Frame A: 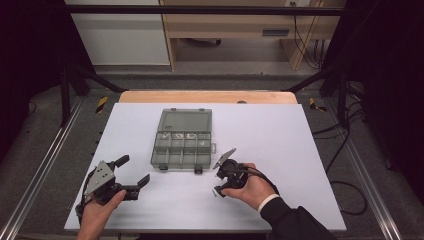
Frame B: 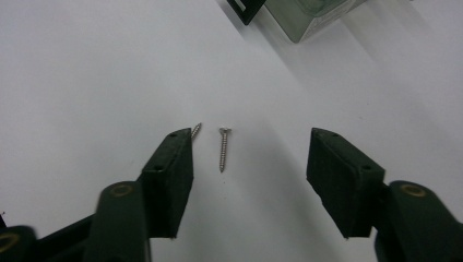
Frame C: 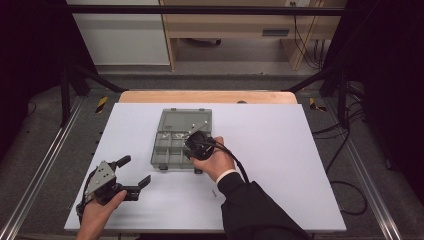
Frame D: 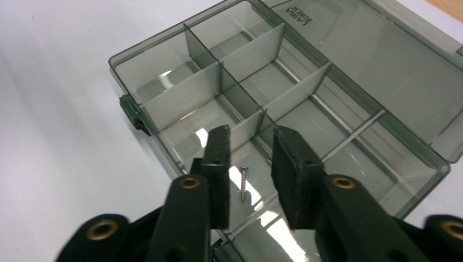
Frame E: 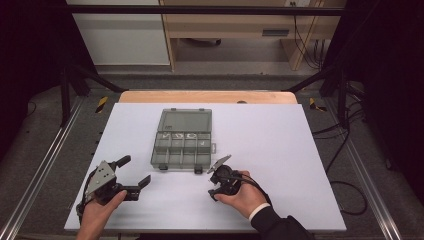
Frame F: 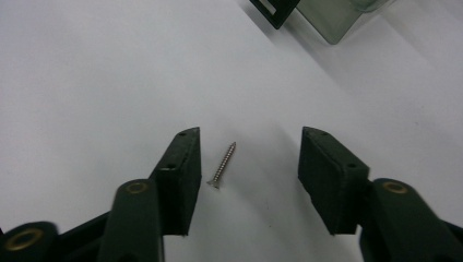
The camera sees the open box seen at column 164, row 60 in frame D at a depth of 8 inches.
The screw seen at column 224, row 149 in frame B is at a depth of 5 inches.
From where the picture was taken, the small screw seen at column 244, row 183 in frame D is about 7 inches away.
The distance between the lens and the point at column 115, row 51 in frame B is 6 inches.
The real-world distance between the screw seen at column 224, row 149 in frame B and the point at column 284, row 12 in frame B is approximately 3 inches.
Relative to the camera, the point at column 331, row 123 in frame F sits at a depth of 5 inches.
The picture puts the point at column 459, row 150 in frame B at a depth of 5 inches.
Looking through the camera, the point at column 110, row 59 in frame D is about 7 inches away.
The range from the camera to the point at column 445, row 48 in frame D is 9 inches.
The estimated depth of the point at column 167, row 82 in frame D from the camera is 8 inches.
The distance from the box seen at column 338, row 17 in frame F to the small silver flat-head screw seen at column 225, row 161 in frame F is 3 inches.
